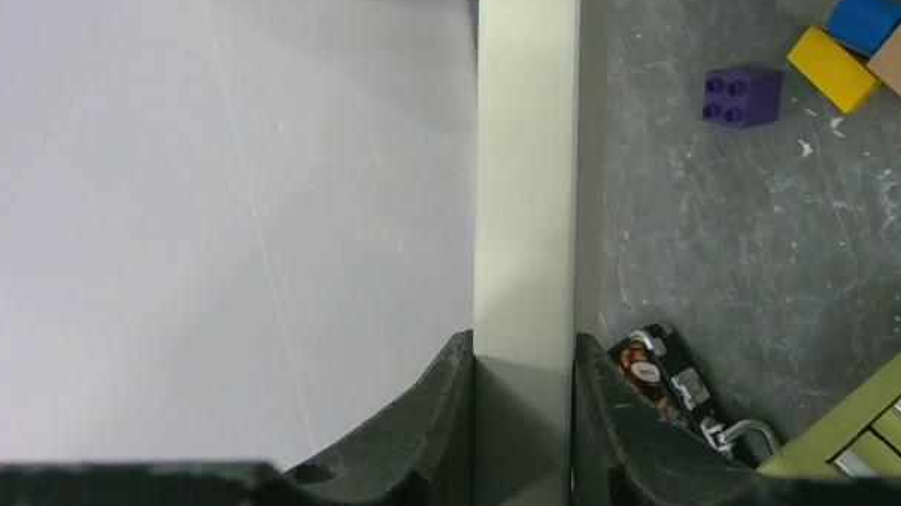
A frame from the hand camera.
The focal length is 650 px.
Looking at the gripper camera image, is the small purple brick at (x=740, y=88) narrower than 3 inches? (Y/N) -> Y
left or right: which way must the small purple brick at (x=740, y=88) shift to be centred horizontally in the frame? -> left
